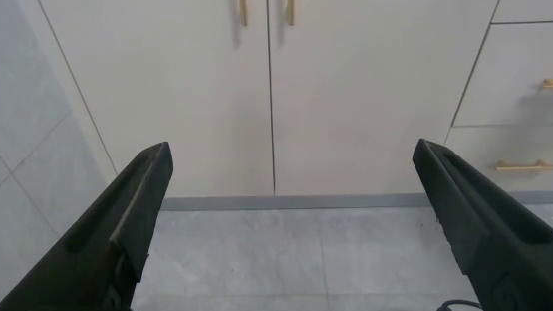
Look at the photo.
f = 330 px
Q1. Tell me whether the surface at (8,156) is closer to the camera than the surface at (265,247).
A1. yes

Q2. What distance is the surface at (167,61) from the camera at? Tell me briefly.
A2. The camera sees the surface at (167,61) at a depth of 0.64 m.

Q3. What's the straight distance from the surface at (265,247) over to the surface at (334,74)? Tell me briefly.
A3. The straight-line distance between the surface at (265,247) and the surface at (334,74) is 0.50 m.

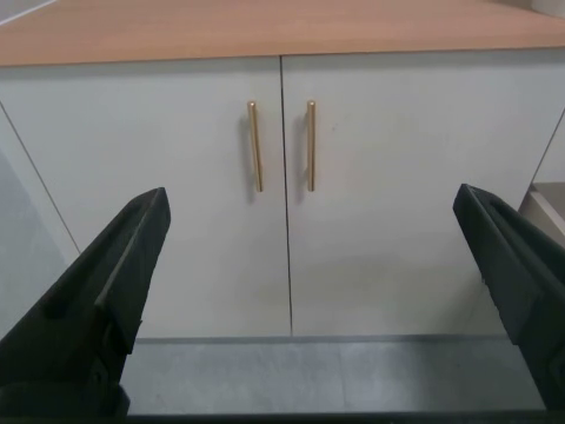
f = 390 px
Q4. Tell me whether the surface at (225,344) is closer to the camera than the surface at (387,154).
A4. no

Q5. What distance is the surface at (53,167) from the camera at? Tell me briefly.
A5. The camera sees the surface at (53,167) at a depth of 0.61 m.

Q6. What's the straight distance from the surface at (46,34) over to the surface at (225,344)? Tell me briefly.
A6. The straight-line distance between the surface at (46,34) and the surface at (225,344) is 0.82 m.

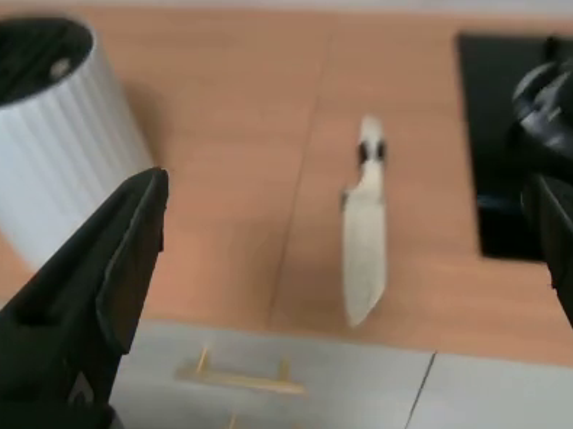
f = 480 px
Q7. Tell me whether the surface at (225,84) is closer to the camera than the surface at (299,170).
A7. no

Q8. What distance is the surface at (58,155) from the camera at? Tell me briefly.
A8. The camera sees the surface at (58,155) at a depth of 0.36 m.

Q9. What's the straight distance from the surface at (58,155) over to the surface at (541,278)? Tell me briefly.
A9. The straight-line distance between the surface at (58,155) and the surface at (541,278) is 0.41 m.

